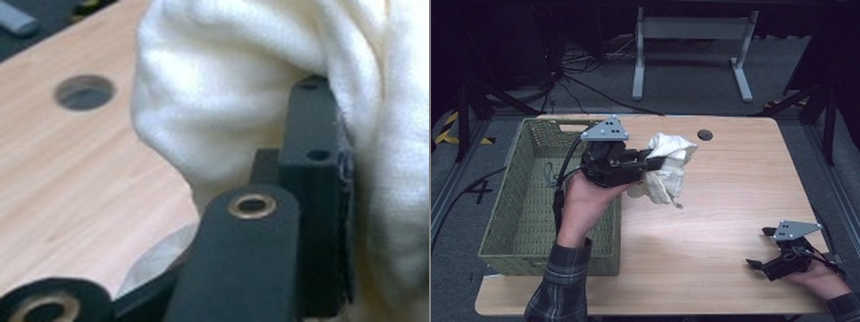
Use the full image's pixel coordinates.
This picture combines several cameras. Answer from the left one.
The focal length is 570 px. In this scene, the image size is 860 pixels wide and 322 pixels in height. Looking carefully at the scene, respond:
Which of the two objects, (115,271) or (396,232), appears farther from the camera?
(115,271)

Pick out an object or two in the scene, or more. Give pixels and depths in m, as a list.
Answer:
- cloth (336, 35): 0.094 m

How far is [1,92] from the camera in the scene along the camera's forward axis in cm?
53.1

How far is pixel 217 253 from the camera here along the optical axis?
2.57 inches

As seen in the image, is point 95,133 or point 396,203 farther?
point 95,133

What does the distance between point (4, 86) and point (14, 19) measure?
1267 millimetres

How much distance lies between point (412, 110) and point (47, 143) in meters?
0.43

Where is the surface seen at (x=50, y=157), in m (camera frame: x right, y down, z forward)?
(-0.122, -0.004, 0.477)

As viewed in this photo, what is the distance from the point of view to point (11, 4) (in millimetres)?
1805

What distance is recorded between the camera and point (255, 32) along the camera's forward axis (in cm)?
10.2

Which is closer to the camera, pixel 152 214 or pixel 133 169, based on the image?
pixel 152 214

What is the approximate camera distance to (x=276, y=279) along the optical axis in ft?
0.20

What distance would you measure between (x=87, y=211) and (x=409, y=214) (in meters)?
0.37

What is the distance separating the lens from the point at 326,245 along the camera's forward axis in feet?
0.27

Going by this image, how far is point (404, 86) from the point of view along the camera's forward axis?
0.282 feet

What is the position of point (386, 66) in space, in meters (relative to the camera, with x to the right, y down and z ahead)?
(0.028, -0.016, 0.090)

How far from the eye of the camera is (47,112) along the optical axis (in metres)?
0.51

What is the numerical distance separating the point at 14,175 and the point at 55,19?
138.8cm
